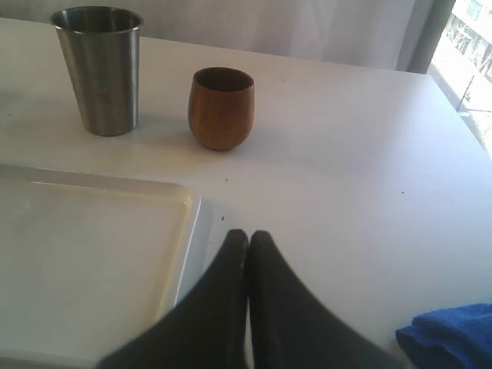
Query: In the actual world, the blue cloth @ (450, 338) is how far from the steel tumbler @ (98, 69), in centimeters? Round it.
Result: 37 centimeters
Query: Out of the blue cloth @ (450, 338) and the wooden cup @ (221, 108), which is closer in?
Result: The blue cloth
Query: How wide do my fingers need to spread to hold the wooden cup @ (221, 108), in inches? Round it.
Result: 3 inches
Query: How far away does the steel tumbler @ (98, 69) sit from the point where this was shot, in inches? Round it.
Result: 15 inches
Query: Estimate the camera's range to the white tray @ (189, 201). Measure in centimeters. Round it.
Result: 36 centimeters
